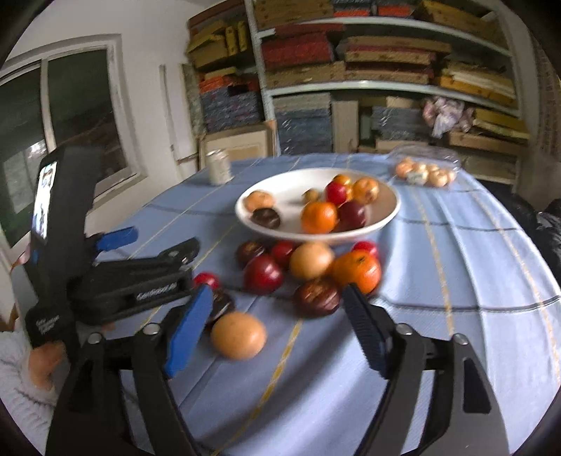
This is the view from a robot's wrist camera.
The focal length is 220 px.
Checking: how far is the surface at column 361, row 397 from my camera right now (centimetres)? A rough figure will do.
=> 11
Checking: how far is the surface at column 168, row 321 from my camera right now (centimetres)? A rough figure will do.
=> 8
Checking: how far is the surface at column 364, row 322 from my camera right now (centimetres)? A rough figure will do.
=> 8
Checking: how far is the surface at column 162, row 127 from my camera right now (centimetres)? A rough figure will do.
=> 130
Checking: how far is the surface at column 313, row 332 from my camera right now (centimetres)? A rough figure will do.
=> 17
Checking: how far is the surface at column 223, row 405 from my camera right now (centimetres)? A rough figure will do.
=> 12
